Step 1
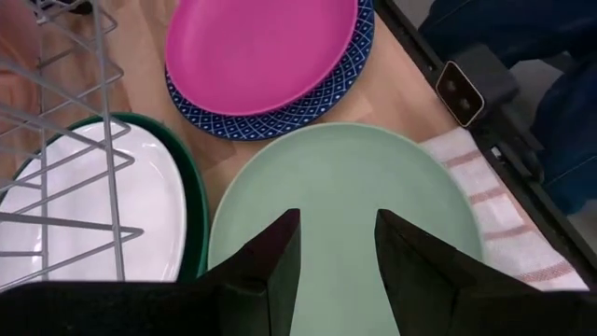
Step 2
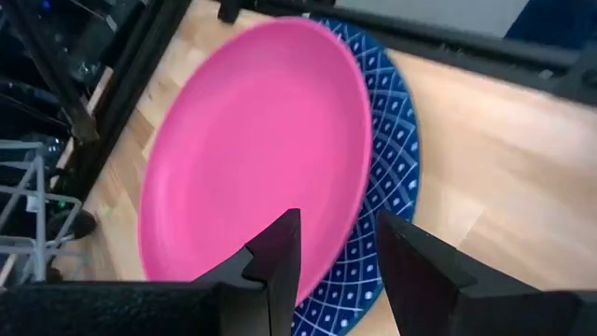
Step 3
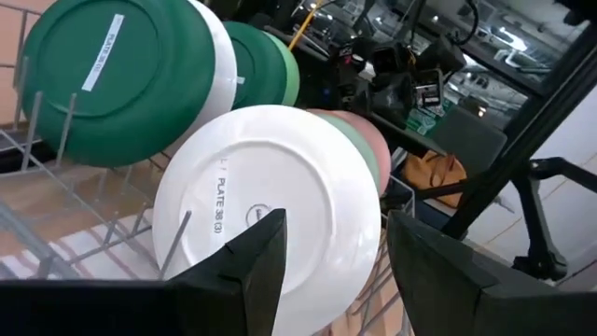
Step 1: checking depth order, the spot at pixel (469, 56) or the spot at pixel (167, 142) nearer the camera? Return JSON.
{"answer": "spot at pixel (469, 56)"}
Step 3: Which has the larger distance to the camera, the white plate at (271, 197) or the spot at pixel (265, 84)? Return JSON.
{"answer": "spot at pixel (265, 84)"}
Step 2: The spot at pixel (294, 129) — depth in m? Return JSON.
{"answer_m": 0.19}
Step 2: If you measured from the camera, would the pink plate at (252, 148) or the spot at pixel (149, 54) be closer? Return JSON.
{"answer": "pink plate at (252, 148)"}
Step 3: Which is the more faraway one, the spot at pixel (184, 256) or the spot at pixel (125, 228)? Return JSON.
{"answer": "spot at pixel (125, 228)"}
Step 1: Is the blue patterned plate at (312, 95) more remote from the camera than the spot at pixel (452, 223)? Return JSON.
{"answer": true}
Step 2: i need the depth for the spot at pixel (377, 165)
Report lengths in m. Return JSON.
{"answer_m": 0.14}
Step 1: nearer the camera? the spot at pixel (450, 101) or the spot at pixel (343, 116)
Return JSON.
{"answer": "spot at pixel (450, 101)"}
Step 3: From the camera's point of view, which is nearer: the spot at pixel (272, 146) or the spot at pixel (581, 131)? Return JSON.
{"answer": "spot at pixel (272, 146)"}
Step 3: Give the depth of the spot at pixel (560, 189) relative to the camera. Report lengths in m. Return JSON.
{"answer_m": 2.71}
